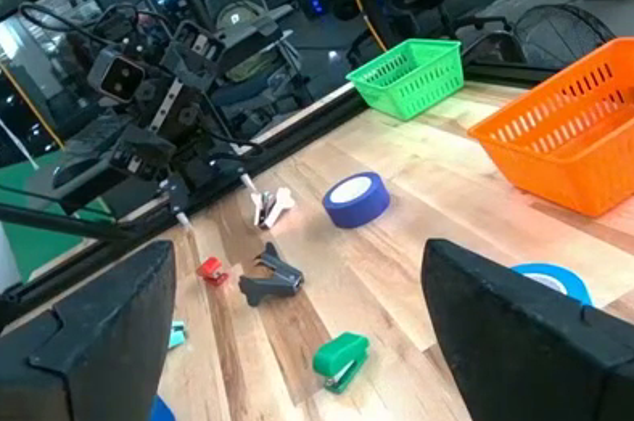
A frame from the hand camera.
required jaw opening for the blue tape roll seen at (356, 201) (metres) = 0.06
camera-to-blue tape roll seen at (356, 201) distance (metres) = 0.49
